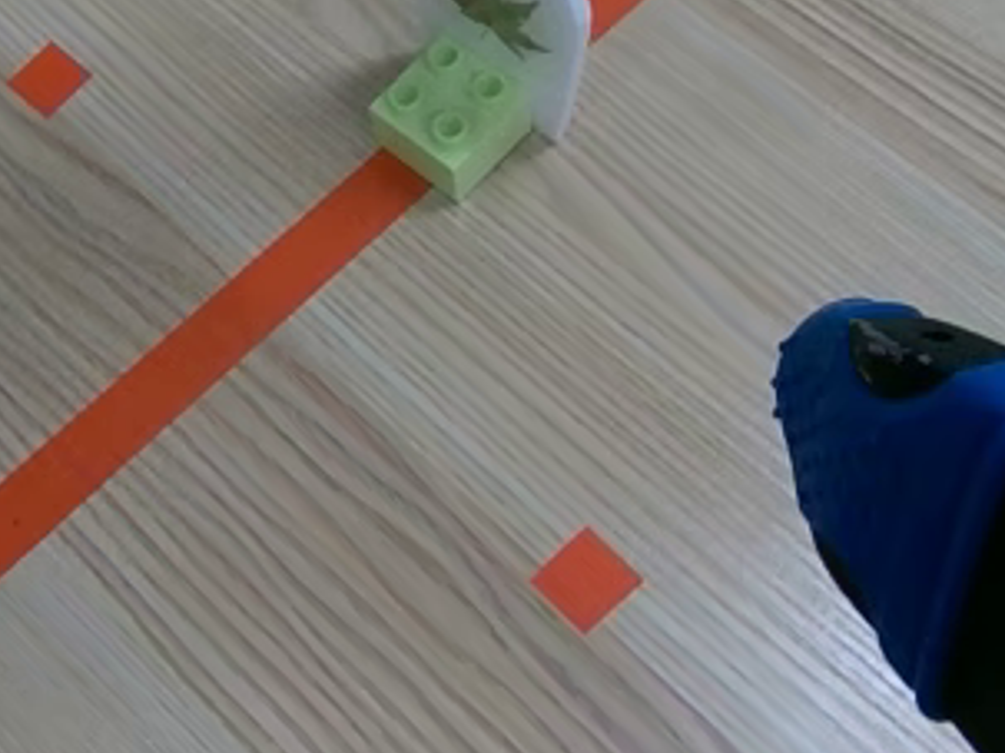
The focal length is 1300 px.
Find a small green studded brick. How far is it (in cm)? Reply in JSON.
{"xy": [452, 117], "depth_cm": 35.1}
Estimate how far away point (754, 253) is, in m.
0.35
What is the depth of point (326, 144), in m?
0.38
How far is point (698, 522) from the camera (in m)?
0.32
